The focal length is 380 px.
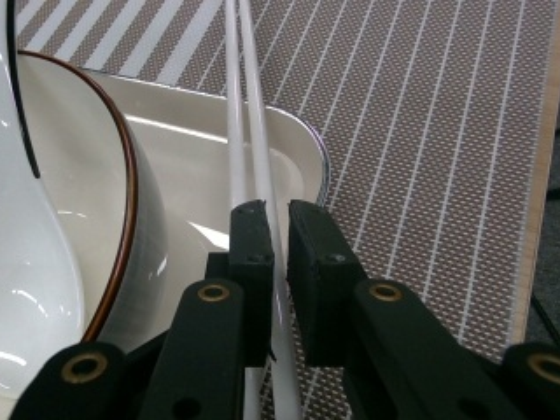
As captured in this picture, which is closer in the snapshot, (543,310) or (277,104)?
(277,104)

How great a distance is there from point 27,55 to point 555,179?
1009mm

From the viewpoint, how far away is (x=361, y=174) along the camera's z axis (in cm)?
15.2

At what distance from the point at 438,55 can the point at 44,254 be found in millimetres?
175

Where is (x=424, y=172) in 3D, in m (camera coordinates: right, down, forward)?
(0.055, -0.014, 0.151)

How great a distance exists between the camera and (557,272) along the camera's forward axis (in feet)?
2.576

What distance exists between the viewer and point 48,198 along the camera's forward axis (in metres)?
0.107

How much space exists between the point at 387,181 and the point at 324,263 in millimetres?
87

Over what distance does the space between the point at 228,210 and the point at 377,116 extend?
7.4cm

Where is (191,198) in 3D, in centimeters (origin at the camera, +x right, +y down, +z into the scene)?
(-3.6, -0.5, 15.2)

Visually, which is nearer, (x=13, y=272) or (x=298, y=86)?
(x=13, y=272)

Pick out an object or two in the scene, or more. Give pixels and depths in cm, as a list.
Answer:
- striped mat (436, 132): 15.7 cm
- square plate (287, 144): 15.0 cm
- white spoon (20, 254): 11.2 cm

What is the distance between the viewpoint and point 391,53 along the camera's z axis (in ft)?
0.575

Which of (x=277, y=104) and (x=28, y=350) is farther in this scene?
(x=277, y=104)

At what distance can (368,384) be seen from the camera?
6.6 cm

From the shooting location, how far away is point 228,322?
6.1 cm

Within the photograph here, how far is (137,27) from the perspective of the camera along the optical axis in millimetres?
199

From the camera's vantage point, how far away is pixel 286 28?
0.187m
